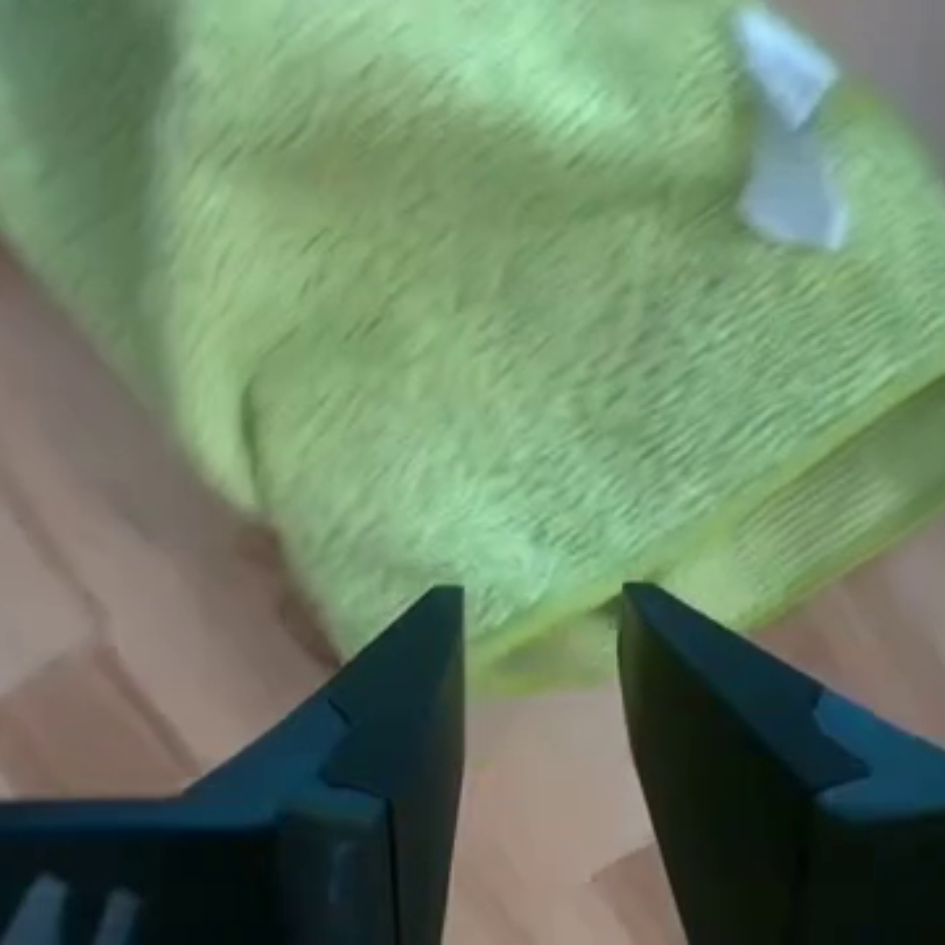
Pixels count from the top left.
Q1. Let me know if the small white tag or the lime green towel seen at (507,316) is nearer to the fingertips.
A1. lime green towel

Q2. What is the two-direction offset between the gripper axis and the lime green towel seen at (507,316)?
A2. left: 0.002 m, then up: 0.026 m

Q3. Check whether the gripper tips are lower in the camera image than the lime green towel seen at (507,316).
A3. yes

